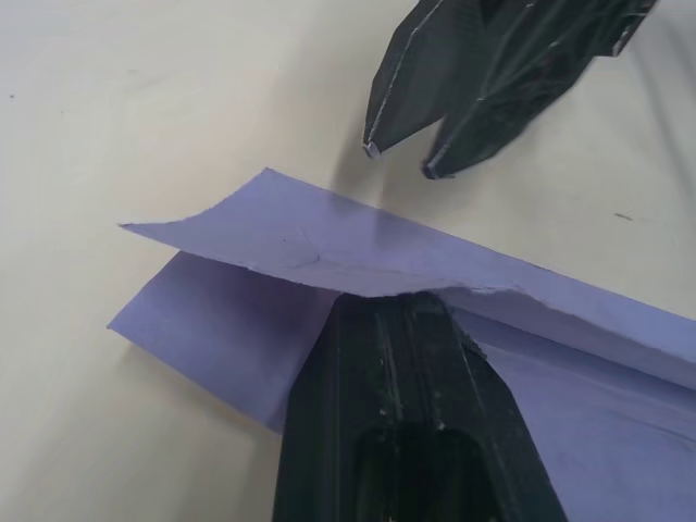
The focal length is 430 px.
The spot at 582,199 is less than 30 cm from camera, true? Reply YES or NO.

YES.

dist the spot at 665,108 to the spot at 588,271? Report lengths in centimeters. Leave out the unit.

11.2

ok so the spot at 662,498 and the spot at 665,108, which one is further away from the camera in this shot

spot at 665,108

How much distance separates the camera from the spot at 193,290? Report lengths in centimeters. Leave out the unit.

9.4

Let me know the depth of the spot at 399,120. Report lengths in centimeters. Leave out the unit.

10.0

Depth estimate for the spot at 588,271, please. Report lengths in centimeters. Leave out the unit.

12.9

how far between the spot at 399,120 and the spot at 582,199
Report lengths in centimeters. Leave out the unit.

8.6

